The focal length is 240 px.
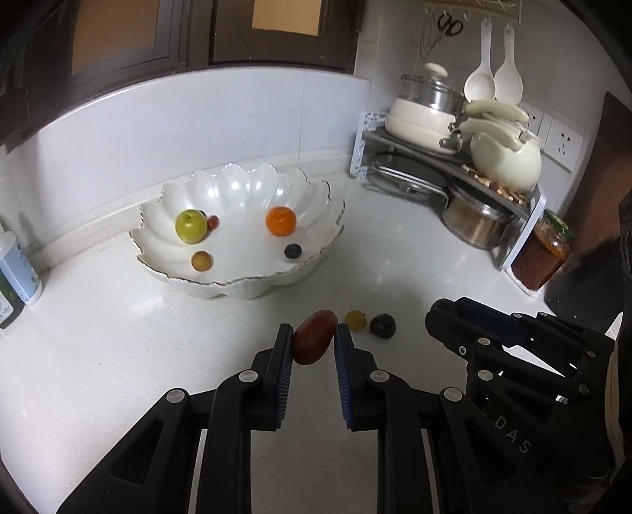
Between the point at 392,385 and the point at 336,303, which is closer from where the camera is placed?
the point at 392,385

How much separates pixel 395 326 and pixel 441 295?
0.110m

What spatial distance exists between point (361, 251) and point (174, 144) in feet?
1.187

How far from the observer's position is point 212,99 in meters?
0.311

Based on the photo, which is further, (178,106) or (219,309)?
(178,106)

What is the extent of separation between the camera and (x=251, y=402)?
6.9 cm

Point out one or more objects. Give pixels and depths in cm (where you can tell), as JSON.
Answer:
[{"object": "green apple", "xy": [191, 225], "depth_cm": 29.8}, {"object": "rack", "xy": [434, 158], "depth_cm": 37.4}, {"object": "dark berry", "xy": [293, 251], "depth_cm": 31.3}, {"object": "small brown fruit", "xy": [202, 261], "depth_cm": 27.8}, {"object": "reddish-brown oval fruit", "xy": [314, 336], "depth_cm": 11.3}, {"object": "white scalloped bowl", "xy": [316, 252]}]

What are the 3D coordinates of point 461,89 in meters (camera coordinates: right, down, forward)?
(0.303, -0.364, 0.323)

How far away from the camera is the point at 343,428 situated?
181 mm

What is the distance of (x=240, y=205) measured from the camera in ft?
1.293

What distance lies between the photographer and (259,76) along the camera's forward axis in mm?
324

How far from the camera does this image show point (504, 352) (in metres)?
0.082

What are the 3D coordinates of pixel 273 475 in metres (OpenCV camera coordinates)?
(-0.032, 0.169, 0.143)

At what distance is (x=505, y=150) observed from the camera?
27.8 cm

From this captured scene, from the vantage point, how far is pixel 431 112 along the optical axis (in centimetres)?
34.6

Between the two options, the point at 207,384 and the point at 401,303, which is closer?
the point at 207,384

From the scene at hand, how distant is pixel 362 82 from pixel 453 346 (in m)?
0.576

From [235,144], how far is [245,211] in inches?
5.49
